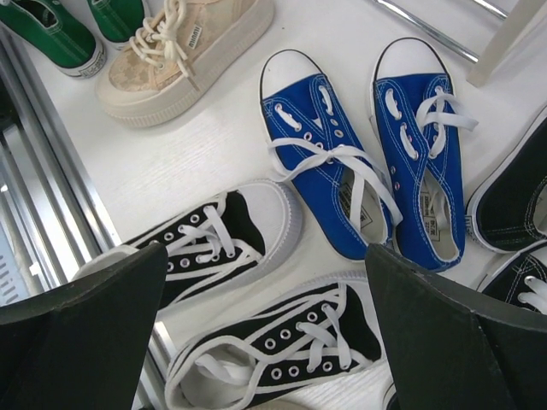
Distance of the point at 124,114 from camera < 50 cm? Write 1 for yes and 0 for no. 1
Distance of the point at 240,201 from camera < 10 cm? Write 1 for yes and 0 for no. 0
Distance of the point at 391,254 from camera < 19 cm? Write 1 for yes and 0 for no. 1
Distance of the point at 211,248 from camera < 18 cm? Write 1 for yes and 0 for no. 0
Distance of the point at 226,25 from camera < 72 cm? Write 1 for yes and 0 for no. 1
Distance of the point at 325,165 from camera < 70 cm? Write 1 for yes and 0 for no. 1
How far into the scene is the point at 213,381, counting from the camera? 28.2 cm
